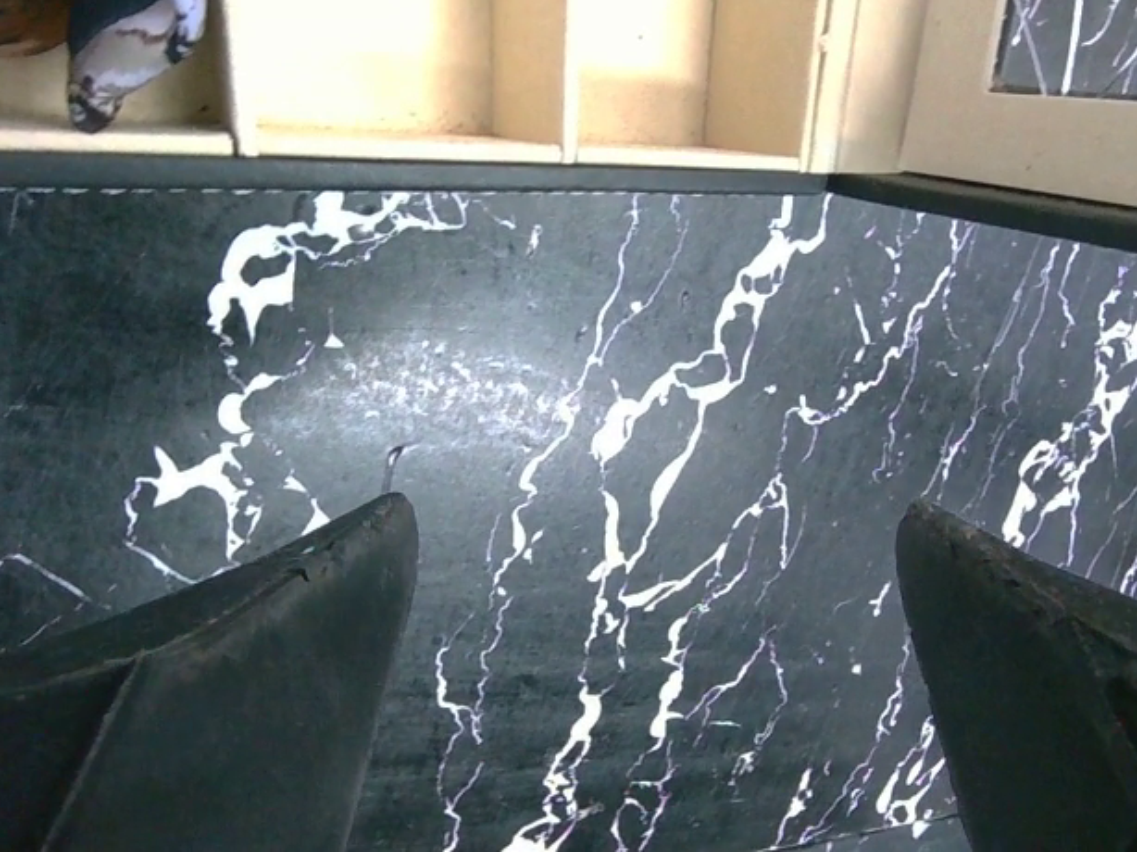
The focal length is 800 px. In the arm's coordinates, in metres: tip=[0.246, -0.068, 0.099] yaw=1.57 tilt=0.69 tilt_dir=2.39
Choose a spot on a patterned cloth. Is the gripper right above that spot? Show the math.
Patterned cloth: at (123, 10)
Spot straight below the gripper: (500, 374)
Gap right in the picture ≈ -0.068 m
Gap up in the picture ≈ 0.083 m
Picture right, in the arm's axes = (cos(yaw), sin(yaw)) = (cos(1.57), sin(1.57)) = (0.001, 1.000)
Picture up, in the arm's axes = (-sin(yaw), cos(yaw)) = (-1.000, 0.001)
Move = gap right * picture right + gap up * picture up = -0.068 * (0.001, 1.000) + 0.083 * (-1.000, 0.001) = (-0.083, -0.068) m
Goal = tip + move = (0.246, -0.068) + (-0.083, -0.068) = (0.163, -0.136) m
Length of the move = sqrt((-0.083)^2 + (-0.068)^2) = 0.107 m
Lined up (within 0.02 m)? 0.107 >= 0.02, so no
